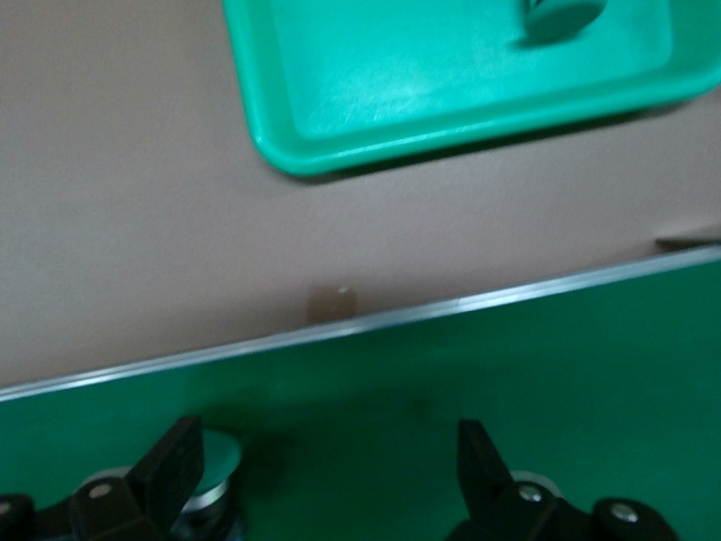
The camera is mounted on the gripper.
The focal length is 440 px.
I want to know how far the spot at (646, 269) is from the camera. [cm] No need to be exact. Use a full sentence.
Relative to the camera, the spot at (646, 269) sits at a depth of 18 cm.

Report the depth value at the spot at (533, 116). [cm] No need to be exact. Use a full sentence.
The estimated depth of the spot at (533, 116) from the camera is 22 cm.

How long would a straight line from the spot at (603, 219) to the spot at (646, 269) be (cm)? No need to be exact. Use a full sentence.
A straight line from the spot at (603, 219) to the spot at (646, 269) would be 7 cm long.

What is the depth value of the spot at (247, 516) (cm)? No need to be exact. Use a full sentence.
The depth of the spot at (247, 516) is 20 cm.

